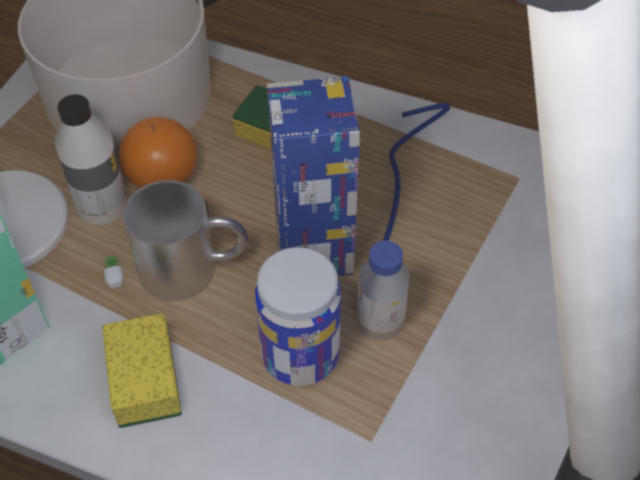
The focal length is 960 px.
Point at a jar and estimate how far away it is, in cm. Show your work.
Pixel: (298, 315)
Opposite edges: (257, 316), (339, 316)
Size in pixels = 339 - 257 = 82 px
Actual size ≈ 7.1 cm
Depth = focal length · actual size / size in pixels = 960 · 7.1 / 82 = 83.1 cm
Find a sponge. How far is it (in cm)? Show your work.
Pixel: (141, 371)
Opposite edges: (132, 319), (148, 422)
Size in pixels = √((148 - 132)² + (422 - 319)²) = 104 px
Actual size ≈ 9.6 cm
Depth = focal length · actual size / size in pixels = 960 · 9.6 / 104 = 88.6 cm
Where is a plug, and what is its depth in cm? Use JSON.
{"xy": [113, 272], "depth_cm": 96.0}
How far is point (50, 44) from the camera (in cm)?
111.6
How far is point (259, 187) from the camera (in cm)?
104.3
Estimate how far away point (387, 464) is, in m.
0.85
